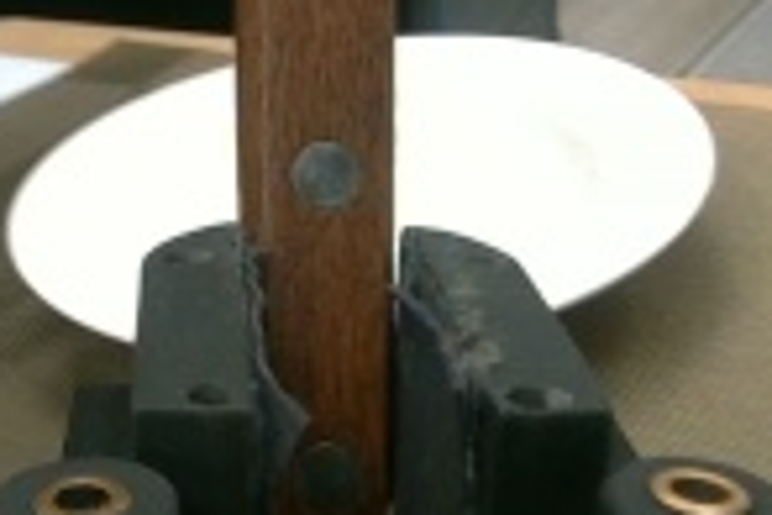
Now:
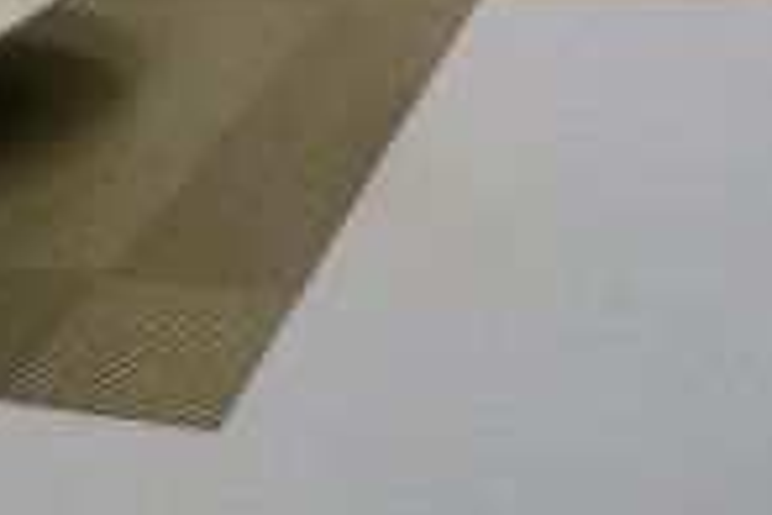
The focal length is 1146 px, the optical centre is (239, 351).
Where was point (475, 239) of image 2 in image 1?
out of view
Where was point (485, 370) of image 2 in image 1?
out of view
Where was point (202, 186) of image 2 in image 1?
out of view
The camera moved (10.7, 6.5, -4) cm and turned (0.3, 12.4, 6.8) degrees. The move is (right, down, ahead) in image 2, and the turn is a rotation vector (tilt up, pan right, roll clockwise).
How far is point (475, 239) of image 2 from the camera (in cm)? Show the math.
In image 1: out of view, so can't triangulate
Estimated depth ≈ 27.6 cm
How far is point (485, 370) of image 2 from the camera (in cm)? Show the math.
In image 1: out of view, so can't triangulate
Estimated depth ≈ 23.4 cm
